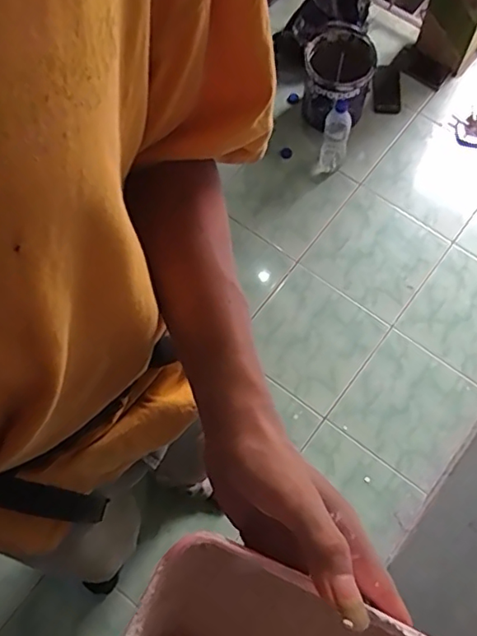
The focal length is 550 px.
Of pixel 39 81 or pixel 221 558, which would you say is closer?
pixel 39 81

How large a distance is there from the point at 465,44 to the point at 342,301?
0.822 metres

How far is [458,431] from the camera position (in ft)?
4.358

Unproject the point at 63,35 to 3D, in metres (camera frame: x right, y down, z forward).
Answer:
(-0.058, -0.094, 0.190)

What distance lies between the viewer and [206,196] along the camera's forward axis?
0.373m

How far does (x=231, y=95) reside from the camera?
1.149 feet

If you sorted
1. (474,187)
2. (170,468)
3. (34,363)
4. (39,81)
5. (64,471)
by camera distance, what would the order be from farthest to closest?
(474,187), (170,468), (64,471), (34,363), (39,81)

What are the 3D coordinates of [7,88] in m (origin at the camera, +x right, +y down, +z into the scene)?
(-0.073, -0.072, 0.180)

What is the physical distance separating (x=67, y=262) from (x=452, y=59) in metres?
1.709

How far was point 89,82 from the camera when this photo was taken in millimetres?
206

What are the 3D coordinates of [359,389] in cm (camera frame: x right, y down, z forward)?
(29.8, 17.7, 133.7)

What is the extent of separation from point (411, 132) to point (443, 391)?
30.15 inches

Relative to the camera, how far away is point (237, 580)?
0.337m

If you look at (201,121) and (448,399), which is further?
(448,399)

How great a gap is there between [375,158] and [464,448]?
81.1 cm

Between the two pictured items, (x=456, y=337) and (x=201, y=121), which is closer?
(x=201, y=121)

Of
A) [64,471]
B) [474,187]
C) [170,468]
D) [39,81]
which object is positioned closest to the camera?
[39,81]

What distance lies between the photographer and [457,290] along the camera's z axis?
143.4 cm

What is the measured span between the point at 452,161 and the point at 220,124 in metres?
1.367

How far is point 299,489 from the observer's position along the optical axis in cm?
27.7

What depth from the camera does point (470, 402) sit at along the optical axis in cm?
132.4

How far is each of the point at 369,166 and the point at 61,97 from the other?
1439mm

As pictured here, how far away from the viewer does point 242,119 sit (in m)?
0.360
